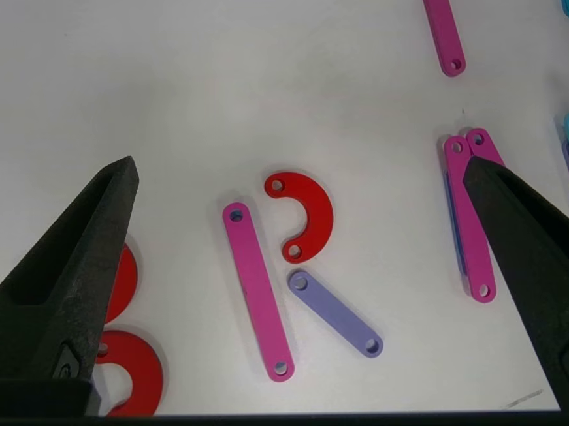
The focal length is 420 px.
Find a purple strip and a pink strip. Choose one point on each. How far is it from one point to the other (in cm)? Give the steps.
Purple strip: at (336, 314), depth ≈ 31.2 cm
Pink strip: at (257, 290), depth ≈ 30.2 cm
Difference in the image plane ≈ 6.2 cm
Depth difference = 31.2 - 30.2 = 1.0 cm
Total distance = sqrt(difference in the image plane^2 + depth difference^2) = sqrt(6.2^2 + 1.0^2) = 6.3 cm
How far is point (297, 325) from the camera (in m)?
0.312
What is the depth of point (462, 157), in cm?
32.9
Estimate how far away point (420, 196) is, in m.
0.333
